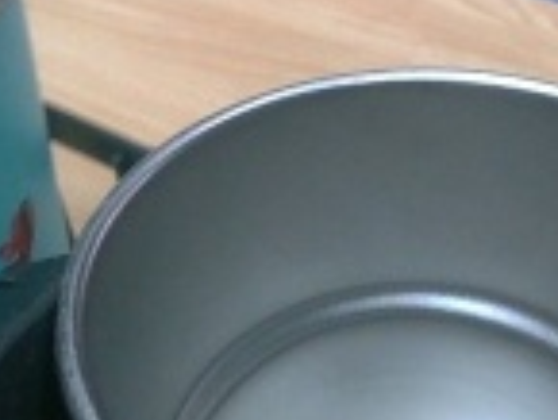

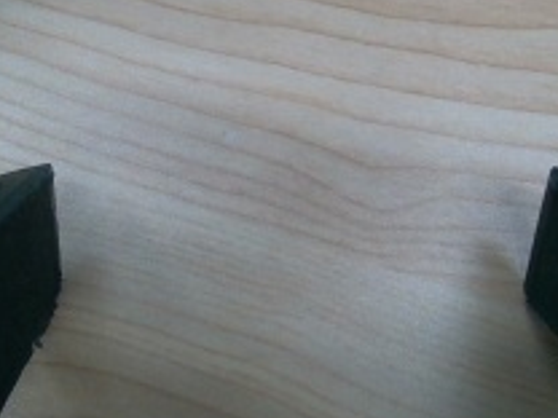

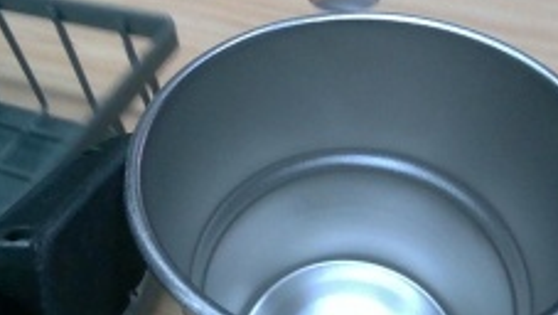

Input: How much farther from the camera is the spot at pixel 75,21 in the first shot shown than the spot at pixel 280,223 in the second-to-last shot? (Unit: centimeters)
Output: 31.1
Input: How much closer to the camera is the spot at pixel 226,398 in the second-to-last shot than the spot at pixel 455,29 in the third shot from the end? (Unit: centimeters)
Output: 30.0
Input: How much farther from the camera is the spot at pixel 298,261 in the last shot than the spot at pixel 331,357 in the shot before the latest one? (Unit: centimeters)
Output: 4.3
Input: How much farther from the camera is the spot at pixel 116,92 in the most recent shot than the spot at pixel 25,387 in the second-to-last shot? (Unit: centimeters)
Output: 4.9
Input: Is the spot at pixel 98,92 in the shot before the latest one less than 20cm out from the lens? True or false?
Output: true
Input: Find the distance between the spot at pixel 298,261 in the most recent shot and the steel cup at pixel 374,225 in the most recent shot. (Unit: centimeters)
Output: 2.2
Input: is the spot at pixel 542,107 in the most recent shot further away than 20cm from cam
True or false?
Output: false
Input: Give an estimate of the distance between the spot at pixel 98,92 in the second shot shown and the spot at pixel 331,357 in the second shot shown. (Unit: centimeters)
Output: 6.9
